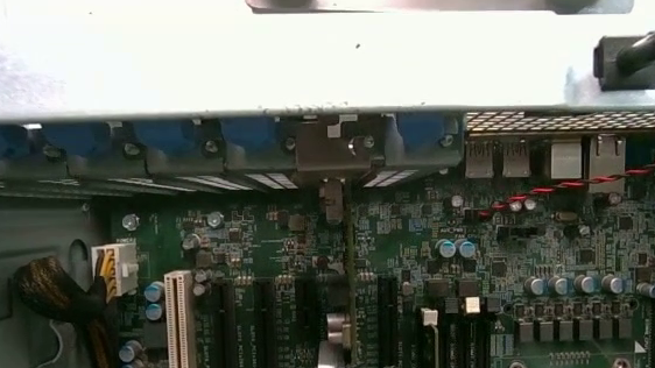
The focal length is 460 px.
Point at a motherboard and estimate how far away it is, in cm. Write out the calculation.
Location: (428, 294)
Endpoints: (121, 297), (651, 306)
Span in the image = √((651 − 121)² + (306 − 297)²) = 530 px
True span ≈ 27.3 cm
Depth = focal length × true span ÷ span in the image = 460 × 27.3 ÷ 530 = 23.7 cm
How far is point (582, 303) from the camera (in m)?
0.24
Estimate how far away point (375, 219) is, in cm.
23.0
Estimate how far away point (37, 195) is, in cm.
16.7
